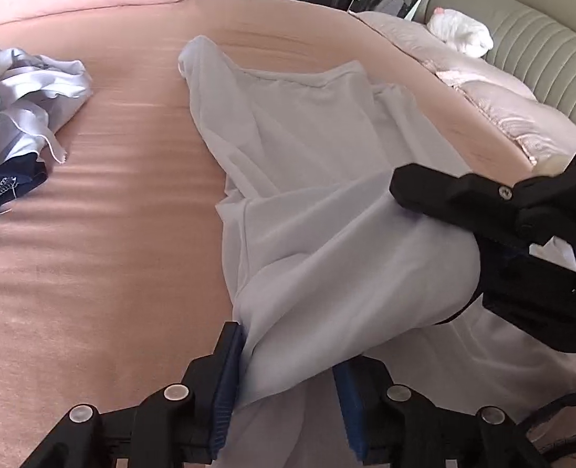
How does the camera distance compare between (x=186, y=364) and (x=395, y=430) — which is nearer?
(x=395, y=430)

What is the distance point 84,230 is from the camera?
166mm

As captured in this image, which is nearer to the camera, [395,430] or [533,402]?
[395,430]

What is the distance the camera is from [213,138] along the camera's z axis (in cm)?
23.7

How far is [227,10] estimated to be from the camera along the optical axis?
25.86 inches

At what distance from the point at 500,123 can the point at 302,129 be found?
0.558 metres

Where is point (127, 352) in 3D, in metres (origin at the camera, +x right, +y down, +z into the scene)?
(-0.074, 0.054, 0.128)

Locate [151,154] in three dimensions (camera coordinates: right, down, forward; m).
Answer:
(-0.104, -0.062, 0.227)

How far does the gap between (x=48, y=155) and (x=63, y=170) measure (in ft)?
0.074

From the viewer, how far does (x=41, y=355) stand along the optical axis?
0.364 ft

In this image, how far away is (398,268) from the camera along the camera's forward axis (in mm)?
98

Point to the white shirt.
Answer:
(317, 224)

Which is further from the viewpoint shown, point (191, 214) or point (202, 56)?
point (202, 56)

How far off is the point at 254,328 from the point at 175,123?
0.223 metres

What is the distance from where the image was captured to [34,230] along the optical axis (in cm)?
15.6

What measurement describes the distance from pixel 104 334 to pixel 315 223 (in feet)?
0.362

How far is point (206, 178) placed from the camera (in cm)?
22.1

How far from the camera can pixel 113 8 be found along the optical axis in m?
0.568
